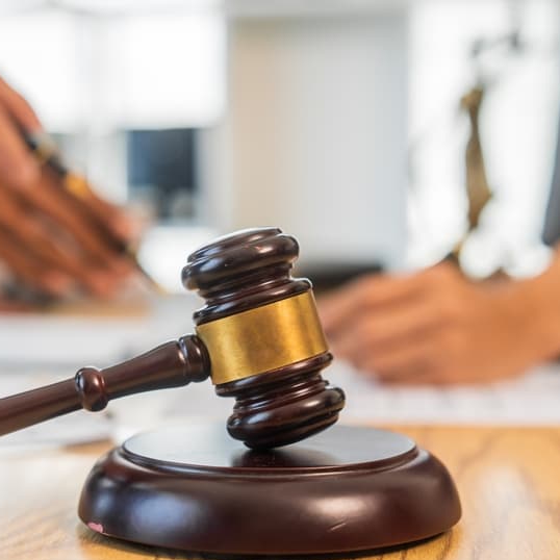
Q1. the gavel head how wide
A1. 0.03 meters

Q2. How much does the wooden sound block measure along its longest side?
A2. 0.10 meters

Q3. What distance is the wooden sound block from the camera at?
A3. 0.44 meters

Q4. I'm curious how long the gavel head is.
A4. 0.06 meters

